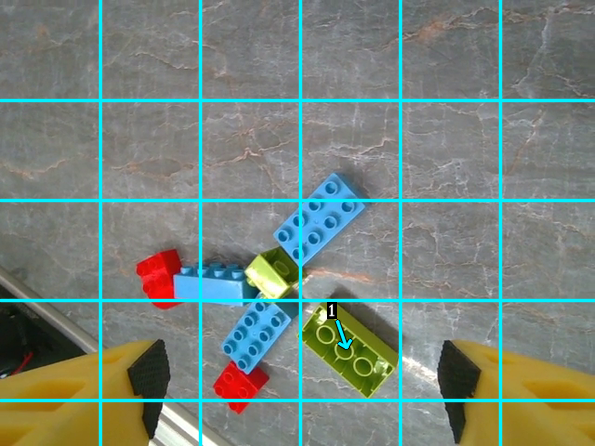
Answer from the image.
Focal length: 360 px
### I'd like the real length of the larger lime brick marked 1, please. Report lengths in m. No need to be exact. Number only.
0.06

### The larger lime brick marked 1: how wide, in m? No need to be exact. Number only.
0.04

